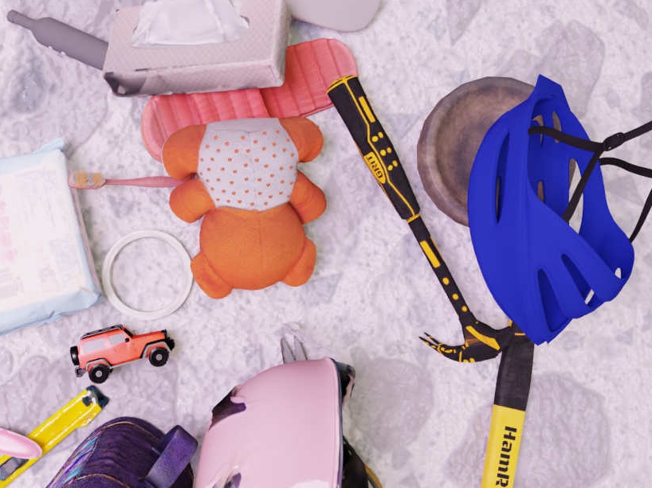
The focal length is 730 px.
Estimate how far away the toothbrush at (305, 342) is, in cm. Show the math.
Opposite edges: (282, 352), (332, 352)
Actual span across the line of sight ≈ 4.7 cm
Span in the image = 332 − 282 = 50 px
Distance = focal length × actual span / span in the image = 730 × 4.7 / 50 = 68.6 cm
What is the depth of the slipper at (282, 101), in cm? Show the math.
Opposite edges: (141, 137), (354, 59)
Actual span across the line of sight ≈ 23.7 cm
Span in the image = √((354 − 141)² + (137 − 59)²) = 227 px
Distance = focal length × actual span / span in the image = 730 × 23.7 / 227 = 76.2 cm
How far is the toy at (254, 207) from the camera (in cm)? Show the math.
Opposite edges: (244, 118), (244, 290)
Actual span across the line of sight ≈ 17.0 cm
Span in the image = 290 − 118 = 172 px
Distance = focal length × actual span / span in the image = 730 × 17.0 / 172 = 72.2 cm
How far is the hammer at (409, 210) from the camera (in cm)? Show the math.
Opposite edges: (327, 89), (499, 354)
Actual span across the line of sight ≈ 32.2 cm
Span in the image = √((499 − 327)² + (354 − 89)²) = 316 px
Distance = focal length × actual span / span in the image = 730 × 32.2 / 316 = 74.4 cm
